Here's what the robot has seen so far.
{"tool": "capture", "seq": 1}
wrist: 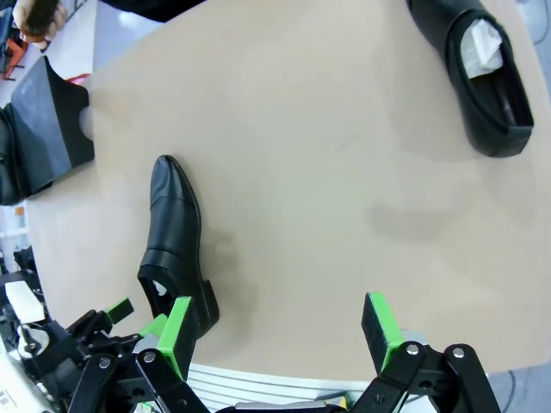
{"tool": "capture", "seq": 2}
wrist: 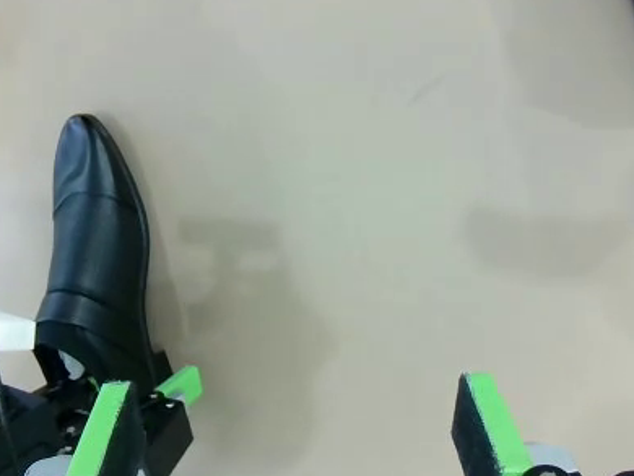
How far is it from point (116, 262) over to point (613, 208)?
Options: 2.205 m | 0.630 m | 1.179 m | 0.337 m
0.337 m
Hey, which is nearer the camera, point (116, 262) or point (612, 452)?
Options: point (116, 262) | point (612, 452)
point (612, 452)
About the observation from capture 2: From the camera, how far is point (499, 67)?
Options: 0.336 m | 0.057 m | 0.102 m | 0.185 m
0.336 m
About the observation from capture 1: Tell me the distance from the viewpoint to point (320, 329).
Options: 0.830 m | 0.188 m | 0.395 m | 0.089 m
0.395 m
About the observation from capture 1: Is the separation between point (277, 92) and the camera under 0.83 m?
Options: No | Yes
Yes
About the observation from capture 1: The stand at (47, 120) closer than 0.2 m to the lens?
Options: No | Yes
No
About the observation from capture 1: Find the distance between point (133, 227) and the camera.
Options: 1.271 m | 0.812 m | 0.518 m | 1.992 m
0.518 m
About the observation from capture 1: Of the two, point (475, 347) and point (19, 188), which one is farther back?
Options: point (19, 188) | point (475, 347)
point (19, 188)
